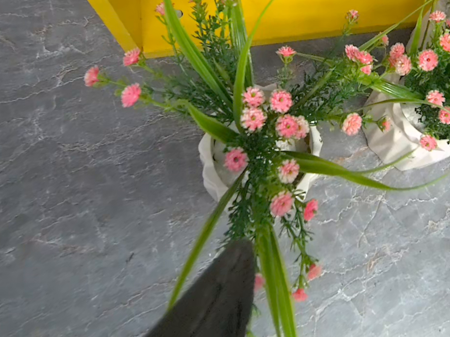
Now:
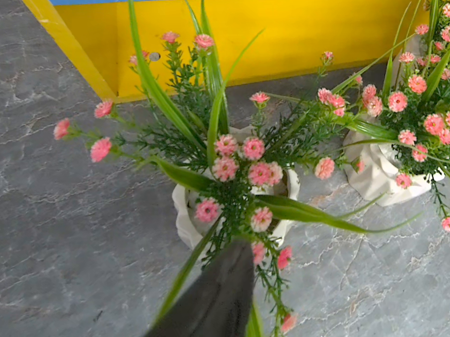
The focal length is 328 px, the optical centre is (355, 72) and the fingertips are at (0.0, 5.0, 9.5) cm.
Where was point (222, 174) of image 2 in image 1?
[251, 124]
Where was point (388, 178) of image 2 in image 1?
[409, 141]
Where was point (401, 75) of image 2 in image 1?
[429, 35]
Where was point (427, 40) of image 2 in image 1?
out of view
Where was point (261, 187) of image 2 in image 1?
[287, 141]
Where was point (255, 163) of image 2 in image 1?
[282, 115]
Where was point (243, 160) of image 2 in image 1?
[270, 112]
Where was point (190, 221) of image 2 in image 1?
[216, 173]
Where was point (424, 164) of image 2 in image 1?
[449, 128]
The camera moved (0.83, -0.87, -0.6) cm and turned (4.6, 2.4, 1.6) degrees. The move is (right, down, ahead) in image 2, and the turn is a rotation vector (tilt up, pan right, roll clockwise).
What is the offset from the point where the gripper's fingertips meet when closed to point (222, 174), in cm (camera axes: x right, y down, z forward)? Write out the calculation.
Match in image 1: (251, 124)
Lens distortion: small, but non-square pixels can throw off triangulation
Depth by eye ~ 15.1 cm
Right of the camera ~ -6.1 cm
Down from the camera ~ 4.4 cm
Offset = (right, down, depth) - fingertips = (-6.1, 4.4, 15.1) - (0.0, 5.0, 9.5) = (-6.1, -0.6, 5.6) cm
Between the fingers? no
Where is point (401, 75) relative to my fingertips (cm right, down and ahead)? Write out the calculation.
Match in image 1: (429, 35)
Lens distortion: small, but non-square pixels can throw off triangulation
Depth by eye ~ 22.8 cm
Right of the camera = (x - centre x) * depth / focal length = (401 - 355) * 22.8 / 328 = 3.2 cm
Down from the camera = (y - centre y) * depth / focal length = (75 - 72) * 22.8 / 328 = 0.2 cm
Offset = (right, down, depth) - fingertips = (3.2, 0.2, 22.8) - (0.0, 5.0, 9.5) = (3.2, -4.8, 13.3) cm
Between the fingers? no
